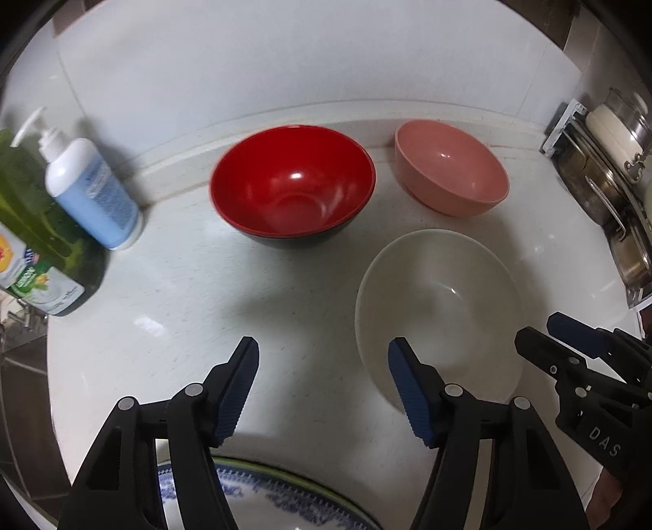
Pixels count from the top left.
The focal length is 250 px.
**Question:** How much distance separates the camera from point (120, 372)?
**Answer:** 15 cm.

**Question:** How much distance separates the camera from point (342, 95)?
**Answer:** 20 cm.

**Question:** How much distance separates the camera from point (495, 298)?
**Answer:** 15 cm.

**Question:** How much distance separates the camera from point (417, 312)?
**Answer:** 18 cm.

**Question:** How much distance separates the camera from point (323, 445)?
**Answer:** 14 cm.

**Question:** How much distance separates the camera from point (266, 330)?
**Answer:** 18 cm.

